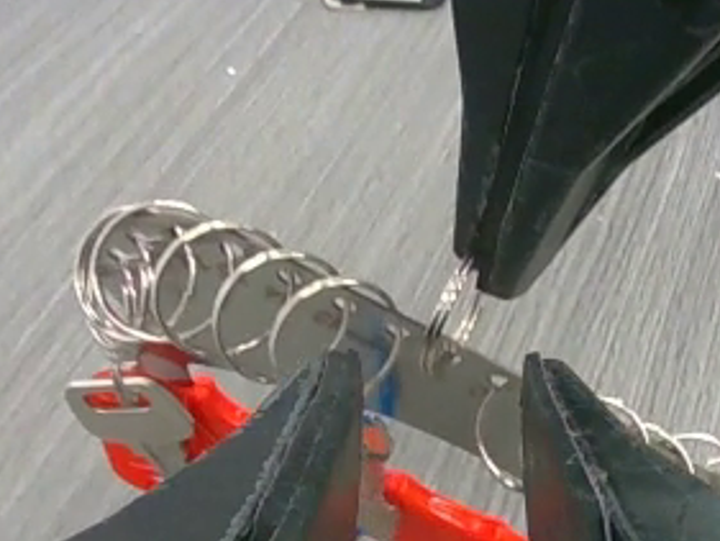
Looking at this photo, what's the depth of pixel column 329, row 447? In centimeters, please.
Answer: I'd estimate 11.2 centimeters.
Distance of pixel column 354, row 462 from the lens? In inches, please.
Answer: Depth: 5.5 inches.
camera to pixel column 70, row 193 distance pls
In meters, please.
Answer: About 0.355 meters.
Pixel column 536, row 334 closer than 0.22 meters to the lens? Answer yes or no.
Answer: no
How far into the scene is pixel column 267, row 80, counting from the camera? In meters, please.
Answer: Roughly 0.395 meters from the viewpoint.
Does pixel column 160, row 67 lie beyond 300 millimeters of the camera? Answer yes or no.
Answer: yes
